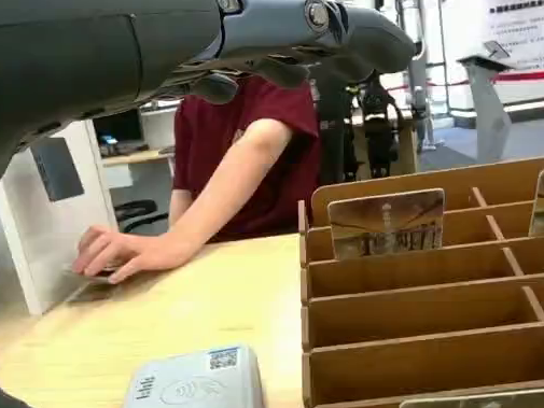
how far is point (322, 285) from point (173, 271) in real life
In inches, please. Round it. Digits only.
14
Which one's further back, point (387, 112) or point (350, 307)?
point (387, 112)
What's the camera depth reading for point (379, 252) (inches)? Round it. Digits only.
9
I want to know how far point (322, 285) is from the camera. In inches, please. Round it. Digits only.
9
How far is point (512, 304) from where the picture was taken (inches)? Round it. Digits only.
8
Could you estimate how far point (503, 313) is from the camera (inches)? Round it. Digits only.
8
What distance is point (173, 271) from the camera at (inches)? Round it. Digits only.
22
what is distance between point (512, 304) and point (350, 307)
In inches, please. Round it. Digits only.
3
